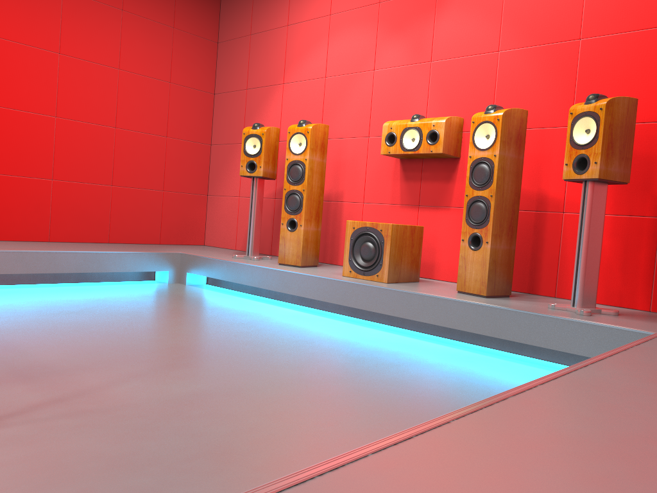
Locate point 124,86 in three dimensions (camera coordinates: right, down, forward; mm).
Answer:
(-1771, -1382, 4931)

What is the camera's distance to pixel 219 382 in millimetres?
2014

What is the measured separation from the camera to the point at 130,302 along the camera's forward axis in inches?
139

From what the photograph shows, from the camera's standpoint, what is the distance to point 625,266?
3091 mm

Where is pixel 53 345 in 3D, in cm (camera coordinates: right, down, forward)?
(-113, 41, 235)

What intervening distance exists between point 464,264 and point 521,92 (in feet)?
3.86

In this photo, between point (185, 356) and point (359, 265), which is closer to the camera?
point (185, 356)

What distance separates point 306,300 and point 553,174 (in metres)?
1.76

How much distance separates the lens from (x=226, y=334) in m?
2.81

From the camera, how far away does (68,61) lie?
4.57 m

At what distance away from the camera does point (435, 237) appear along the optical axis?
3900 mm

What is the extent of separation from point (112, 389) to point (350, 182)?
2.88 m

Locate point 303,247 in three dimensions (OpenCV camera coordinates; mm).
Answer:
(-179, 7, 4023)

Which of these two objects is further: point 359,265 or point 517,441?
point 359,265

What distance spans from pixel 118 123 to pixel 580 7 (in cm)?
367

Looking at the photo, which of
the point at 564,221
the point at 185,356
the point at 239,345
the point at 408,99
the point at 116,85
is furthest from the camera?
the point at 116,85

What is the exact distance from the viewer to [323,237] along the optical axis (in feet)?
15.1

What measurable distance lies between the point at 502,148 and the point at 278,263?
1.90 meters

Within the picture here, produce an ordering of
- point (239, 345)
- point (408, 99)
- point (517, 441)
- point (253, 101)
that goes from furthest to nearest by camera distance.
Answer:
point (253, 101)
point (408, 99)
point (239, 345)
point (517, 441)

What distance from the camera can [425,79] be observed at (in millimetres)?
3978

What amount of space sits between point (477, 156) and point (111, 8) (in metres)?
3.47

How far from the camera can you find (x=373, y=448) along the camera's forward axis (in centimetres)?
89
